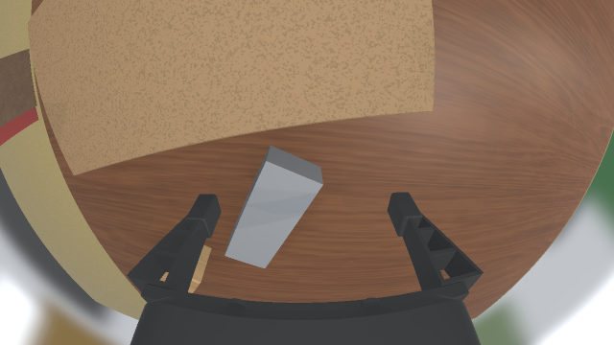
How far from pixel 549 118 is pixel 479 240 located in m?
0.14

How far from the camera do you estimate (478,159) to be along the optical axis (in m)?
0.13

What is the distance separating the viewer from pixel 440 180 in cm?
13.5

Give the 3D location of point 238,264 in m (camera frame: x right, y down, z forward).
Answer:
(-0.060, 0.080, 0.179)

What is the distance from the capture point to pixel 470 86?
0.328ft

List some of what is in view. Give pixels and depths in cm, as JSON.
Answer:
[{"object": "box", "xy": [222, 69], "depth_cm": 7.2}, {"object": "block", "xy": [273, 206], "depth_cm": 12.0}]

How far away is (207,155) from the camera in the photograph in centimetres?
12.1

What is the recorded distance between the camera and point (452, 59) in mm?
93

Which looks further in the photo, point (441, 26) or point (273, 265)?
point (273, 265)

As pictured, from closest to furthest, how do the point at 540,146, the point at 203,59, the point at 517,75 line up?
the point at 203,59
the point at 517,75
the point at 540,146

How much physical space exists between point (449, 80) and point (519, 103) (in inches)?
2.79

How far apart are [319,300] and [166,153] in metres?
0.21

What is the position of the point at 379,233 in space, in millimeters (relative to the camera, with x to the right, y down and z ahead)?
(54, 46, 160)

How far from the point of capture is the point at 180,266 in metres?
0.07

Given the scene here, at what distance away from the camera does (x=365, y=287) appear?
206mm

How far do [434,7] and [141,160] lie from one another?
19.2 centimetres

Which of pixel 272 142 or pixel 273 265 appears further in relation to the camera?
pixel 273 265

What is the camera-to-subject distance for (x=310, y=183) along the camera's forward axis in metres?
0.11
